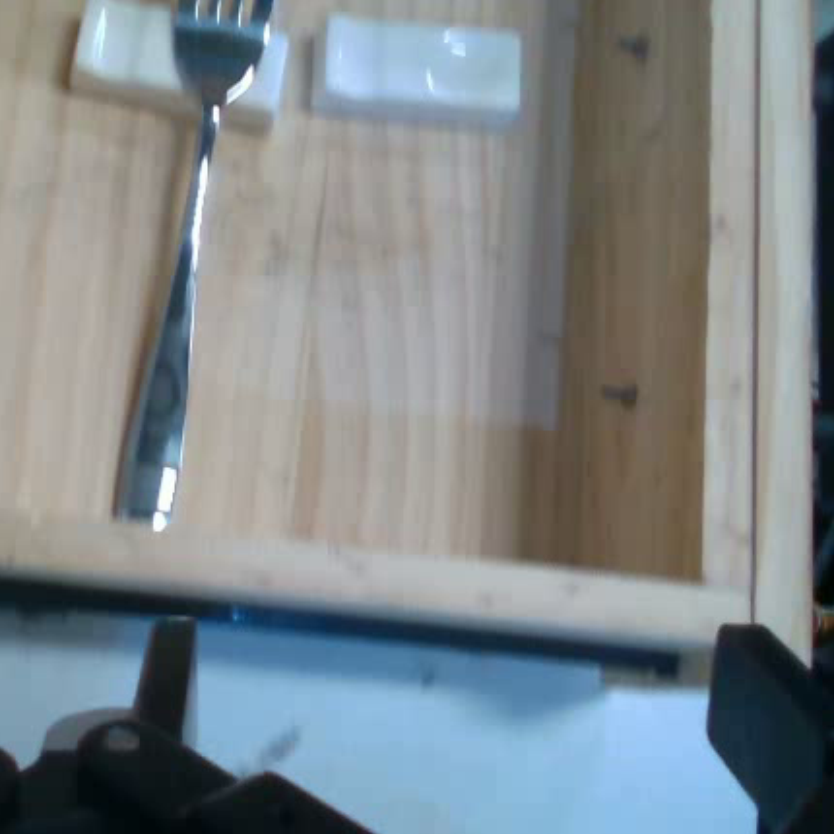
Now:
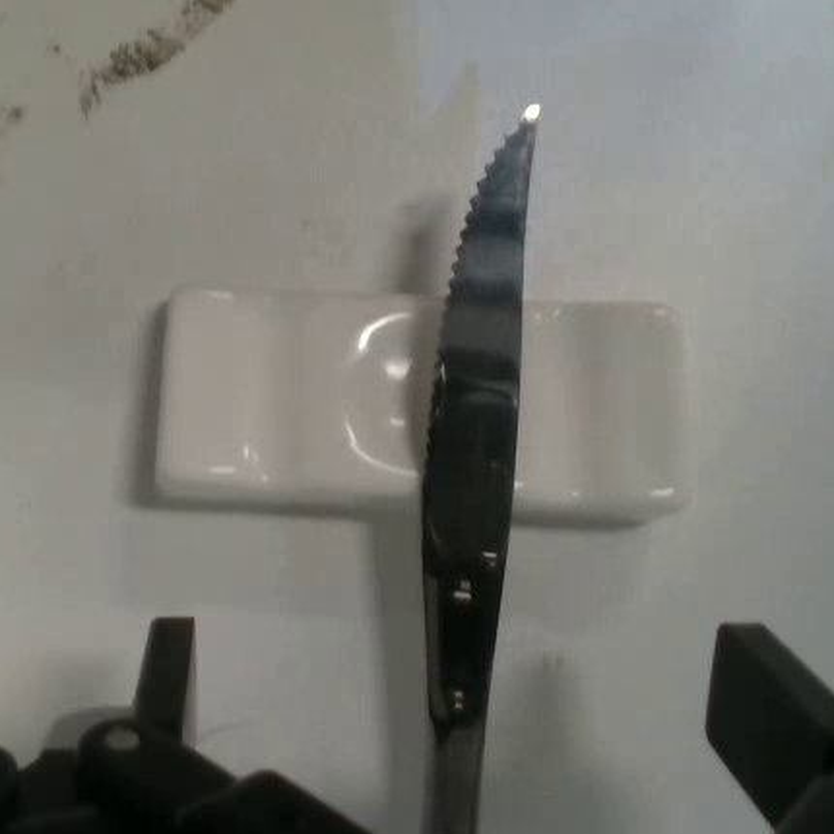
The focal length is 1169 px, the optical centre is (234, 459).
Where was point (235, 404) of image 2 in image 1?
out of view
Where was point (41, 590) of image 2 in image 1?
out of view
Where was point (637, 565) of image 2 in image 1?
out of view
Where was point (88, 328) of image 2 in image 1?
out of view
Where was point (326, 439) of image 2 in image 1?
out of view
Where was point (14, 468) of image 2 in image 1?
out of view
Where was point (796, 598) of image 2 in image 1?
out of view
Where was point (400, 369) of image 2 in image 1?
out of view
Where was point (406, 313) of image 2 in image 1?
out of view
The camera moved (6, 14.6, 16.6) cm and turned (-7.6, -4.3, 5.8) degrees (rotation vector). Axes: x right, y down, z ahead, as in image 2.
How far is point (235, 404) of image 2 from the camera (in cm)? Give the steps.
Match in image 1: out of view, so can't triangulate
Depth ~ 23.6 cm
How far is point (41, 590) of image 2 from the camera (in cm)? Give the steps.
Match in image 1: out of view, so can't triangulate
Depth ~ 24.5 cm
